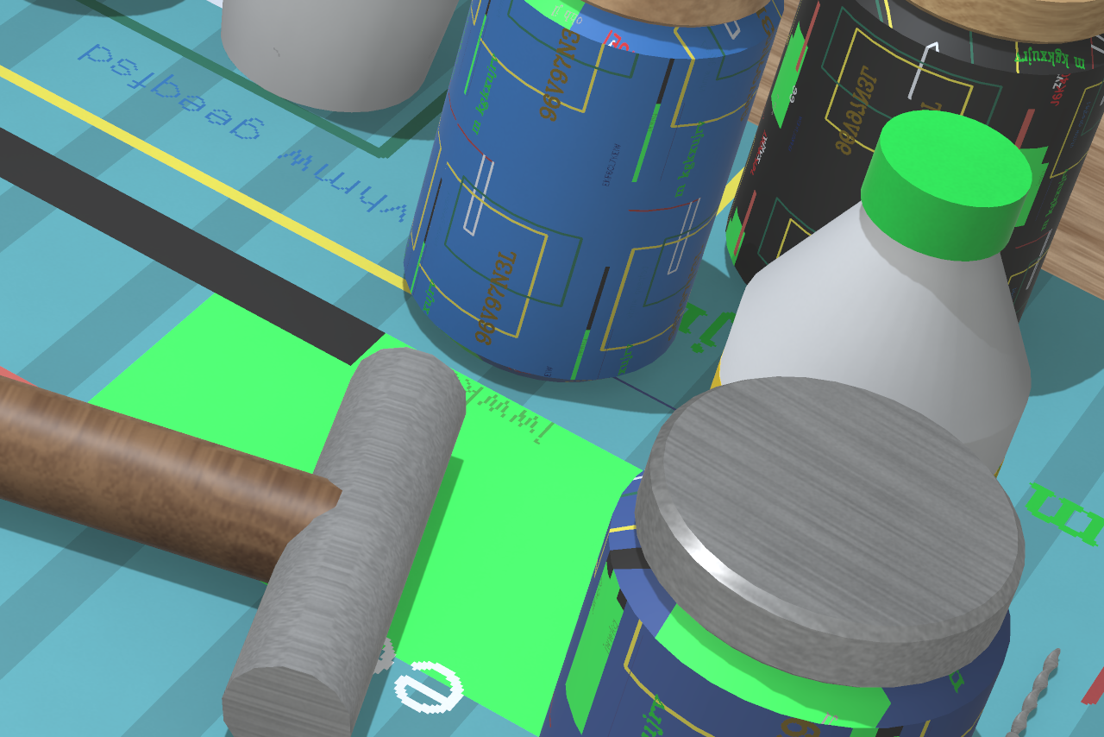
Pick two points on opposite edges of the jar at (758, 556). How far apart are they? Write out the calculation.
True span ≈ 7.6 cm
Endpoints: (599, 556), (1024, 556)
Apparent span = 1024 - 599 = 425 px
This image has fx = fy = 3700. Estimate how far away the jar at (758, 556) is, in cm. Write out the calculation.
Distance from the camera = focal length × true span / apparent span = 3700 × 7.6 / 425 = 66.2 cm
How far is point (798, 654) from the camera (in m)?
0.640
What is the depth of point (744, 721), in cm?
64.8
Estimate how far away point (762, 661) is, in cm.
64.3
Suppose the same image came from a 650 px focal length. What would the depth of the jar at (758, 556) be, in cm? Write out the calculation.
Distance from the camera = focal length × true span / apparent span = 650 × 7.6 / 425 = 11.6 cm
